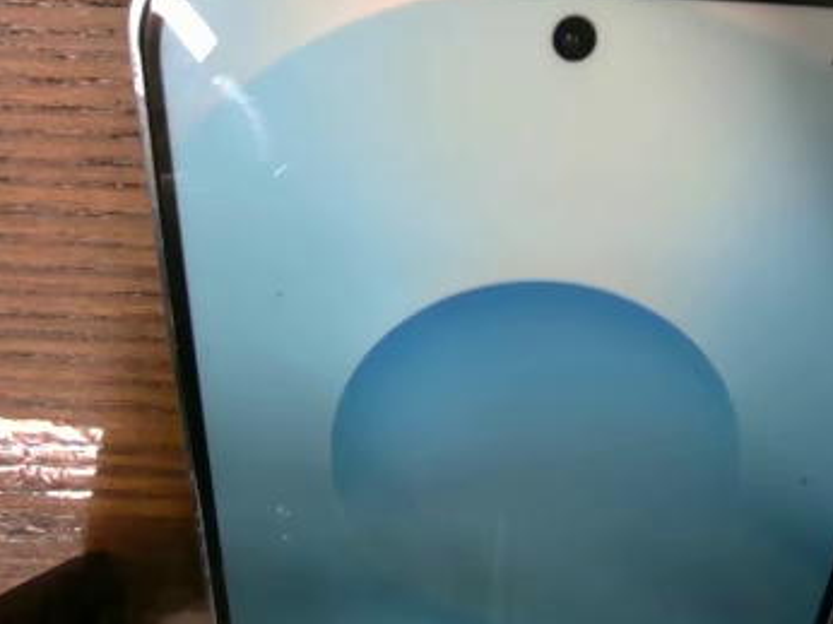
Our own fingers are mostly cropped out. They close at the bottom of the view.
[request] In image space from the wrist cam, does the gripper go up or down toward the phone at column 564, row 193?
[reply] up
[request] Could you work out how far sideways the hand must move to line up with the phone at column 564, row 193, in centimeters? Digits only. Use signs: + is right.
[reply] 0.7
